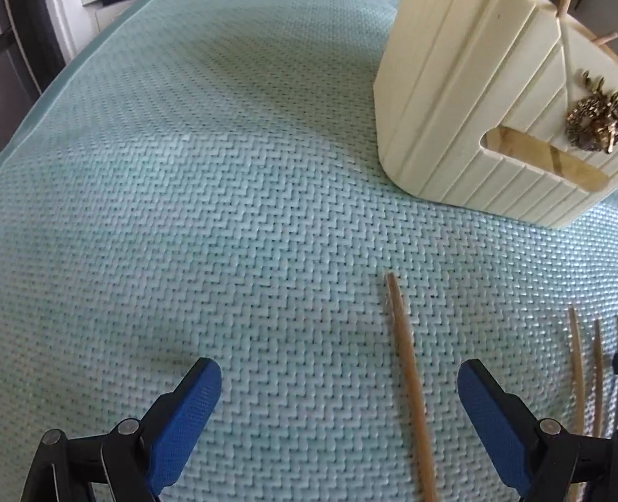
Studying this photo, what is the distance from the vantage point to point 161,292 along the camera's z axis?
0.439 ft

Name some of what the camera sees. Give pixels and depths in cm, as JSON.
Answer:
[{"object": "teal woven mat", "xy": [190, 194], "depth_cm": 15.7}, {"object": "cream ribbed utensil holder", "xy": [467, 95], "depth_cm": 10.3}, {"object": "lone wooden chopstick", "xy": [411, 395], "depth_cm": 12.1}]

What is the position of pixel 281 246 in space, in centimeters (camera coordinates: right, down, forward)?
(-1.3, -0.2, 14.9)

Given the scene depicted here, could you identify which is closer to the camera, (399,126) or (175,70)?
(399,126)

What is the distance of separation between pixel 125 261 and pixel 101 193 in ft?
0.170

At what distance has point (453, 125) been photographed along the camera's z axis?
0.118m

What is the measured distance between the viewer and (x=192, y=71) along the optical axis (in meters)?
0.209

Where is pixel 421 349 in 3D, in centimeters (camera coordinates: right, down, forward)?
(5.2, 4.5, 13.1)

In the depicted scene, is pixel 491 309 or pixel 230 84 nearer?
pixel 491 309

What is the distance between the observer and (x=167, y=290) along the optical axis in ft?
0.442

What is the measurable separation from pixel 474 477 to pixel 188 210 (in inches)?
7.78

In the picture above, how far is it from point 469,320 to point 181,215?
0.515ft

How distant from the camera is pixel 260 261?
0.475 feet

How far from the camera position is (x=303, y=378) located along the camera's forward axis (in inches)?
4.85

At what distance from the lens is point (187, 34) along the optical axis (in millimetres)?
241

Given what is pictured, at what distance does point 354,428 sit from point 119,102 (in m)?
0.269

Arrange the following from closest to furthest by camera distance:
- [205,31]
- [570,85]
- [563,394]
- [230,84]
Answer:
[570,85]
[563,394]
[230,84]
[205,31]

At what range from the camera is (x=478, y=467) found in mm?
105
